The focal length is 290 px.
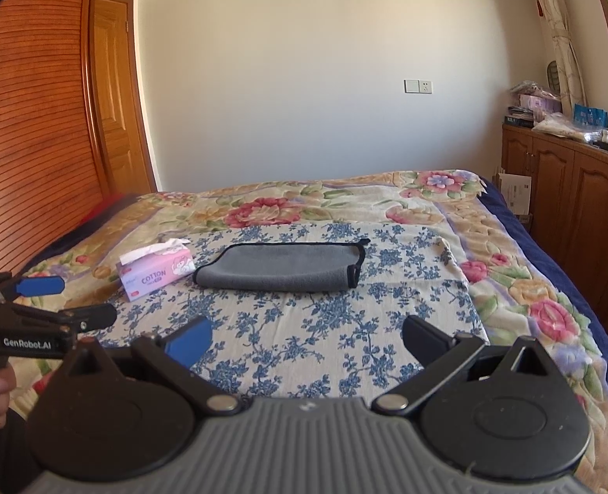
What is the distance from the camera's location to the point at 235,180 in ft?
6.552

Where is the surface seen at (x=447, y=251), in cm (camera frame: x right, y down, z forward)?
(28.4, 0.9, 52.6)

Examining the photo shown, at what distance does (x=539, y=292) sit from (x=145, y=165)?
7.737 feet

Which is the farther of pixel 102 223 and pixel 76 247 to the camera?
pixel 102 223

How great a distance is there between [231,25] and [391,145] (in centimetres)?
136.4

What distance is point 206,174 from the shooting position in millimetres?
2016

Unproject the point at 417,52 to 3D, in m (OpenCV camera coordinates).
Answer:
(0.698, -1.205, 1.390)

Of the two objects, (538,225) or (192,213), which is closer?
(192,213)

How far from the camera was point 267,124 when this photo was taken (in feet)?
5.847

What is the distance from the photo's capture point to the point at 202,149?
6.333 ft

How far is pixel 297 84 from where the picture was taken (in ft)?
5.339

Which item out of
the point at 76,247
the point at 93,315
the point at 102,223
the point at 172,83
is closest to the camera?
the point at 93,315

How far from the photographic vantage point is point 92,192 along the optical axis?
0.957 meters

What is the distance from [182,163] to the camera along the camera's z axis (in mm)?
2006

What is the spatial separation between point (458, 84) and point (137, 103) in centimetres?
225.2

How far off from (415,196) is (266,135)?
1.235 metres

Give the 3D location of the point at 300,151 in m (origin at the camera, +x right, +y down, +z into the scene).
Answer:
(-0.023, -0.628, 1.826)

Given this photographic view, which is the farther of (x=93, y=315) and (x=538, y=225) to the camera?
(x=538, y=225)

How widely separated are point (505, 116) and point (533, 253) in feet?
4.704

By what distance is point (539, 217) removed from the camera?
3.821 ft

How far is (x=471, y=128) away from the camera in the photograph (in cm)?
152.5

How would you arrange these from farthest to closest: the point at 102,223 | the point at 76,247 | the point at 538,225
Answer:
the point at 538,225 > the point at 102,223 > the point at 76,247

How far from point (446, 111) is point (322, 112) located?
0.797 metres
